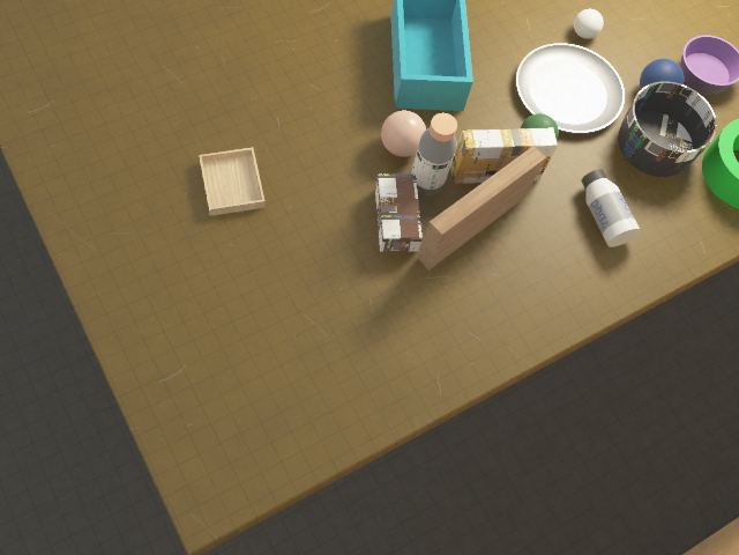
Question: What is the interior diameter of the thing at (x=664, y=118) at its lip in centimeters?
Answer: 10.4 cm

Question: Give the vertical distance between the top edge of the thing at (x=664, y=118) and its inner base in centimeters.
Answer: 5.6 cm

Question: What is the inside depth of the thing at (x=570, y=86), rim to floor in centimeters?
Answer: 1.0 cm

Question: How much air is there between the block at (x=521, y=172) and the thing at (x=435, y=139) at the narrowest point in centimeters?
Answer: 5.1 cm

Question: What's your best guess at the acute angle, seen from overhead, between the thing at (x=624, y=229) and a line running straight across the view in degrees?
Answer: 71°

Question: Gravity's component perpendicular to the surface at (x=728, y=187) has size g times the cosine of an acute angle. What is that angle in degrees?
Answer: 90°

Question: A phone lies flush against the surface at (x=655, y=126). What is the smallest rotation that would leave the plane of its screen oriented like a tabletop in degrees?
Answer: 0°

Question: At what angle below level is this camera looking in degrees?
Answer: 64°

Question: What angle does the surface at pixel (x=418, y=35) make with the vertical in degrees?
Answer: 90°

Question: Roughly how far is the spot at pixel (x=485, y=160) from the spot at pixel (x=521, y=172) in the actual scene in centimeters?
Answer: 6.2 cm

